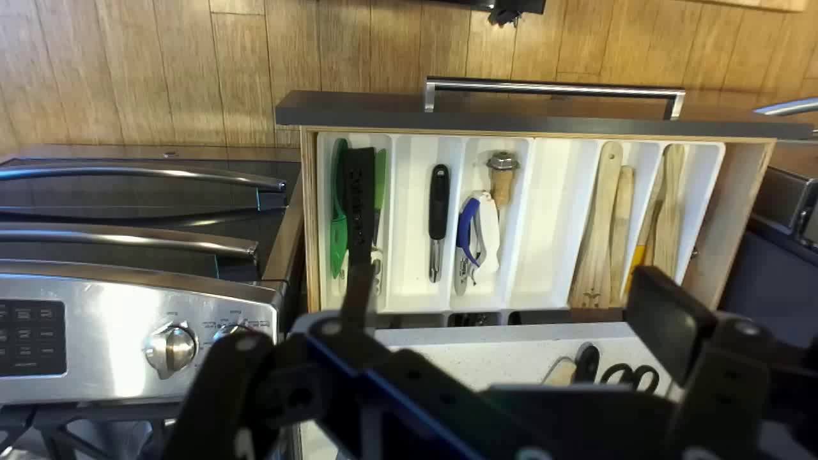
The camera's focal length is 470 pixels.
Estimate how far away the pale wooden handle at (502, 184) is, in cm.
69.9
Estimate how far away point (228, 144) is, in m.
0.901
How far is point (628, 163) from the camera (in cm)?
72.7
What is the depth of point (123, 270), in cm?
54.0
